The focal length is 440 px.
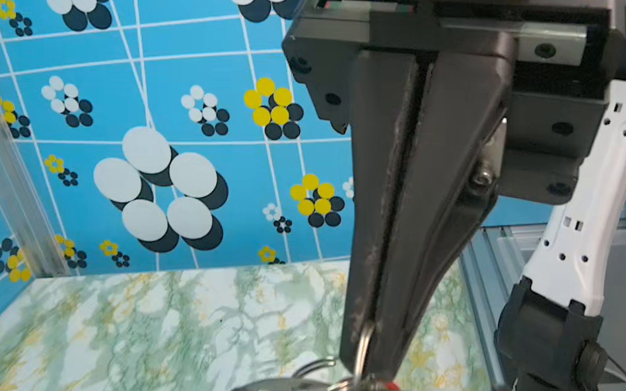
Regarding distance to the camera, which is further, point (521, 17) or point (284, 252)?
point (284, 252)

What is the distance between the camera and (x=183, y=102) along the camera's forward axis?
69.1 cm

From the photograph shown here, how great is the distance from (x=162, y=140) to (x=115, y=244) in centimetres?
22.8

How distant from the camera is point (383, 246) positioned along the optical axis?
0.113 m

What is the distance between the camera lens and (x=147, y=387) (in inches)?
22.97

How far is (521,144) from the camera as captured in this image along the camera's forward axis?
142 mm

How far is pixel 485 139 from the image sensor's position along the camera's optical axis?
112 millimetres

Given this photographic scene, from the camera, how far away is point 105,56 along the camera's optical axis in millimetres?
672

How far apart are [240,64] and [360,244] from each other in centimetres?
58.3

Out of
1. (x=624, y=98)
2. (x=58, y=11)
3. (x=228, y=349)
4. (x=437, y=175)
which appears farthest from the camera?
(x=58, y=11)

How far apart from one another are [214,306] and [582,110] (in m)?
0.626

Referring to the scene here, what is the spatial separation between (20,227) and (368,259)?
2.774ft

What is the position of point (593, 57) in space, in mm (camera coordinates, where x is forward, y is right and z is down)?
(116, 81, -38)

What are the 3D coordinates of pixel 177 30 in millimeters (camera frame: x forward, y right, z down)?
(639, -186, -224)

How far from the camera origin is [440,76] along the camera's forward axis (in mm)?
113

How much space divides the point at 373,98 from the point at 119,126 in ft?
2.248

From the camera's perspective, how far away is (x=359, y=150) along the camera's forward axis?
0.119 m

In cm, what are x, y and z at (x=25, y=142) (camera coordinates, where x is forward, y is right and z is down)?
(76.2, -45.0, -8.5)

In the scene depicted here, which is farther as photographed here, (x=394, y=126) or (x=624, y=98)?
(x=624, y=98)

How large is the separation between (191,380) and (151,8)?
465mm

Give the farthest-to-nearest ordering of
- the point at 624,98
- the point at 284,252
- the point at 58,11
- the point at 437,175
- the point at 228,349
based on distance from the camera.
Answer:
the point at 284,252
the point at 58,11
the point at 228,349
the point at 624,98
the point at 437,175

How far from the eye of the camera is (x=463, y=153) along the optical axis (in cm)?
10.8

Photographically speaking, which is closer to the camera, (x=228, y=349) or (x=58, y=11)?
(x=228, y=349)
